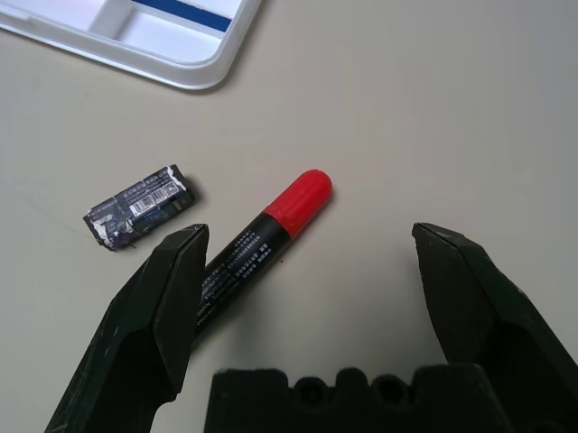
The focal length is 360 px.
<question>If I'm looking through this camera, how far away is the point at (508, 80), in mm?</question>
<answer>Around 189 mm.</answer>
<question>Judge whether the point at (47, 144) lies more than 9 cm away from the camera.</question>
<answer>Yes.</answer>
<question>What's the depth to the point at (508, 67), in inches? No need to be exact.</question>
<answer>Around 8 in.</answer>
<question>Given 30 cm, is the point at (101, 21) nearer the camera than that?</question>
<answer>Yes.</answer>
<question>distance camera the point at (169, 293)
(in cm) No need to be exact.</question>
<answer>Around 8 cm.</answer>
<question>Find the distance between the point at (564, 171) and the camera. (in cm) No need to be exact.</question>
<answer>Around 17 cm.</answer>
